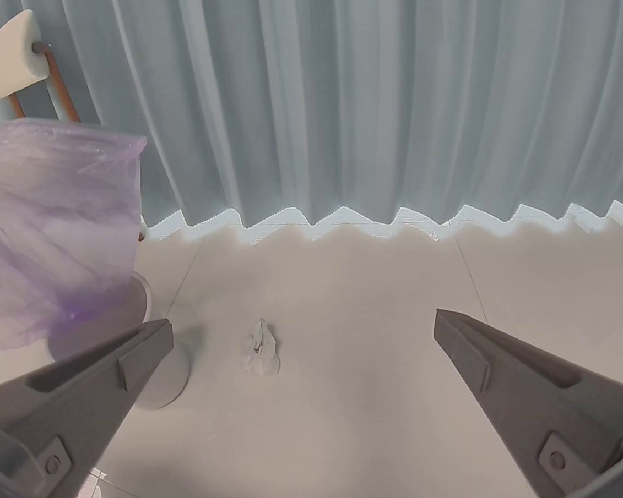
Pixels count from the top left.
- which farther pixel (377, 92) or pixel (378, 159): pixel (378, 159)
- lens-to-pixel (444, 71) distance (meters): 0.522
- pixel (290, 128) depth value (meters): 0.688
- pixel (91, 110) depth from viewpoint (meters): 0.619
- depth at pixel (424, 178) (meters): 0.745
